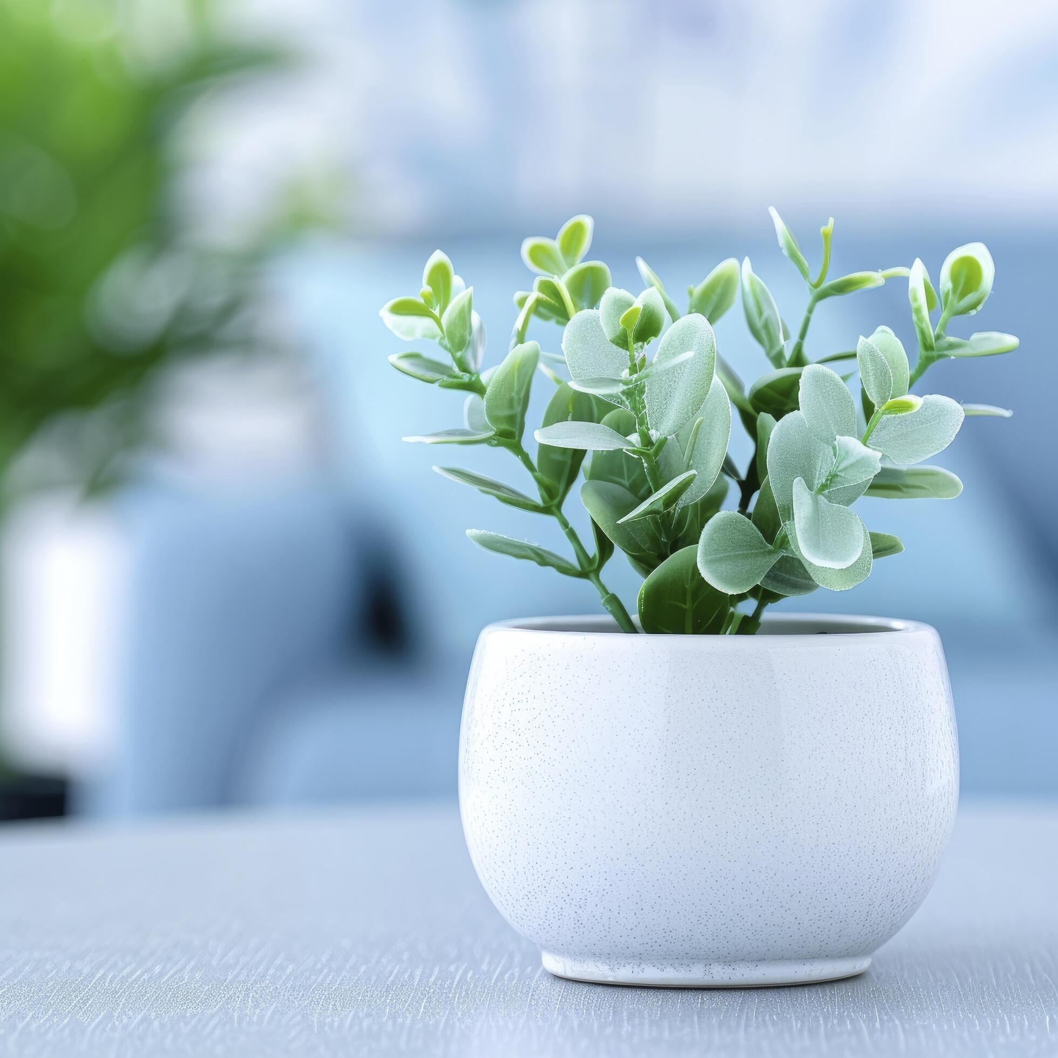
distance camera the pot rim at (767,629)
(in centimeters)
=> I'd say 42.5cm.
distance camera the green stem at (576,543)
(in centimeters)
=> I'd say 40.1cm.
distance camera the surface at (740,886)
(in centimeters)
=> I'd say 37.8cm.
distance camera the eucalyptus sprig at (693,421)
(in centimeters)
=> I'd say 39.0cm.
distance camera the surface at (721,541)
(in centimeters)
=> I'd say 37.0cm.
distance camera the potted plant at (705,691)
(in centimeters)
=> I'd say 37.8cm.
